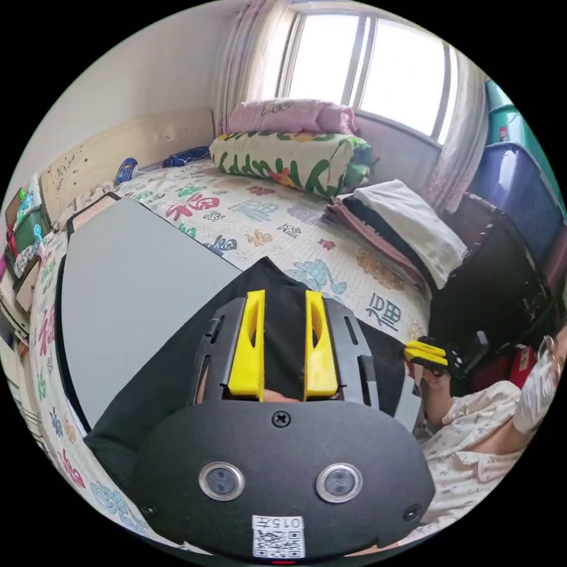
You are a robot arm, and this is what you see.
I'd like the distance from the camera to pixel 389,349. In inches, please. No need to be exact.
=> Roughly 14 inches from the viewpoint.
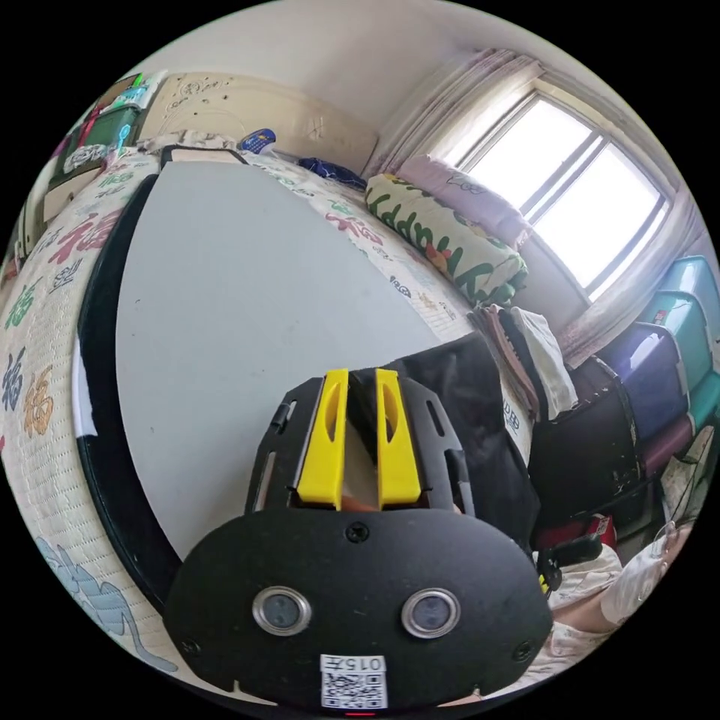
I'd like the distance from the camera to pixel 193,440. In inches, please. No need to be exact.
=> Roughly 6 inches from the viewpoint.
